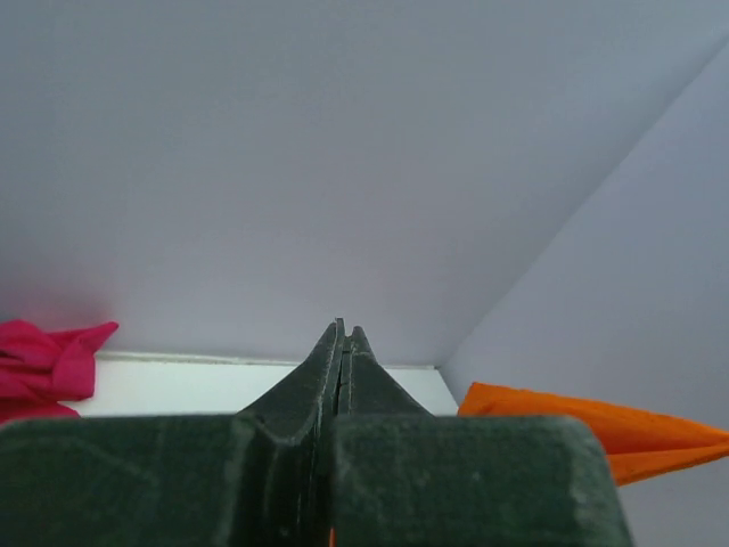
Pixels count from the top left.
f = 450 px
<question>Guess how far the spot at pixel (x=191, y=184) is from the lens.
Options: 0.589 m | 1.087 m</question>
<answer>0.589 m</answer>
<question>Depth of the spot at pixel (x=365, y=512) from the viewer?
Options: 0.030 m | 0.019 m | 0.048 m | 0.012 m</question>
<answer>0.030 m</answer>
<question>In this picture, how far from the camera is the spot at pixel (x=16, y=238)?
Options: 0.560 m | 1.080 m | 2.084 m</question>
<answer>0.560 m</answer>
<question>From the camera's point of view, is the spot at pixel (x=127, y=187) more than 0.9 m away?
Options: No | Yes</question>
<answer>No</answer>
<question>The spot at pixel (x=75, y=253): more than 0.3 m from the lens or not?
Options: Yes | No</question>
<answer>Yes</answer>
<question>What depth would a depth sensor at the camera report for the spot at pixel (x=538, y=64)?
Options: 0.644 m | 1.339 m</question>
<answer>0.644 m</answer>
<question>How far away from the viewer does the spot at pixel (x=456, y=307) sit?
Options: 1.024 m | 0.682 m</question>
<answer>1.024 m</answer>
